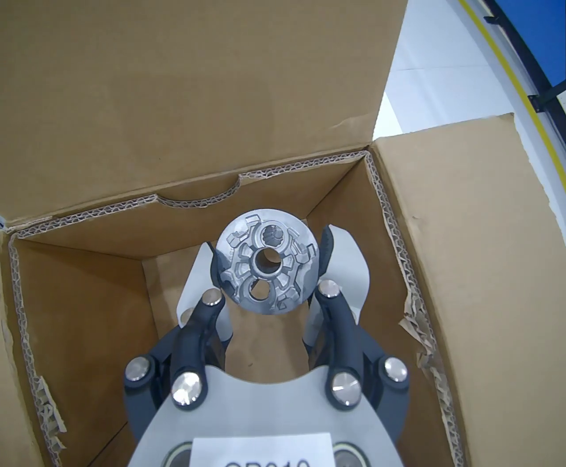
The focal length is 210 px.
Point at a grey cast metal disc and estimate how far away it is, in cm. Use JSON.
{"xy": [292, 279], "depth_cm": 11.0}
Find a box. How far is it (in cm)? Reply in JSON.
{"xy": [148, 124], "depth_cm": 10.3}
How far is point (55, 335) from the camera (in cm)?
12.9
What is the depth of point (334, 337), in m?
0.07
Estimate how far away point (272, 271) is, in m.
0.11
